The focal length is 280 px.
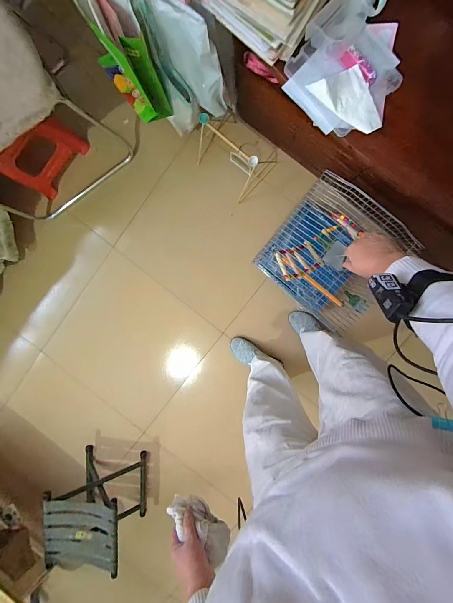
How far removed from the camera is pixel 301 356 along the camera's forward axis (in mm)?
1169

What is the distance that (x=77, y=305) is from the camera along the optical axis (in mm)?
1288

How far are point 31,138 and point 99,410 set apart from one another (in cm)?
114.0

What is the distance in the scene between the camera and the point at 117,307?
1308mm

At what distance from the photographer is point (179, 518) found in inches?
22.29

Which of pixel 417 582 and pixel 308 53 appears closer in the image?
pixel 417 582

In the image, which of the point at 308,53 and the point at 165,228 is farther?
the point at 165,228

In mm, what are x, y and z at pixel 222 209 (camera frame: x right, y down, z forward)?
(-16, -380, 1144)

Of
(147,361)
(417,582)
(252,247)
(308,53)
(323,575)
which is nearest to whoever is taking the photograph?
(417,582)

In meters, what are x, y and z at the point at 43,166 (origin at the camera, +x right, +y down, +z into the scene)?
(-0.697, -0.517, 1.078)

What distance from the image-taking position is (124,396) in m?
1.339

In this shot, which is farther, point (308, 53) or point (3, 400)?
point (3, 400)

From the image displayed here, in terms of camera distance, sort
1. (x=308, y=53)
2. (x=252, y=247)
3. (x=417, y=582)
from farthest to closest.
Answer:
(x=252, y=247), (x=308, y=53), (x=417, y=582)

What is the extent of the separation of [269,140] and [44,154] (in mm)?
847

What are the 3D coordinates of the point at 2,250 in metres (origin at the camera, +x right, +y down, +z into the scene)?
(-0.867, -0.201, 1.112)

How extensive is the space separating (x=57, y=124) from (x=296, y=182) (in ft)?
3.015

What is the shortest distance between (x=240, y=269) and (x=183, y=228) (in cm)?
30.0

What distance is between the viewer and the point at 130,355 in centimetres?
135.7

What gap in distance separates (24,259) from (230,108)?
1.064m

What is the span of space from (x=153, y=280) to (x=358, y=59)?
1022 millimetres

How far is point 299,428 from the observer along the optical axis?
0.638 metres

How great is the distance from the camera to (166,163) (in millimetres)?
1108

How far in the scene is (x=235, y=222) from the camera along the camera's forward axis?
115.0 centimetres
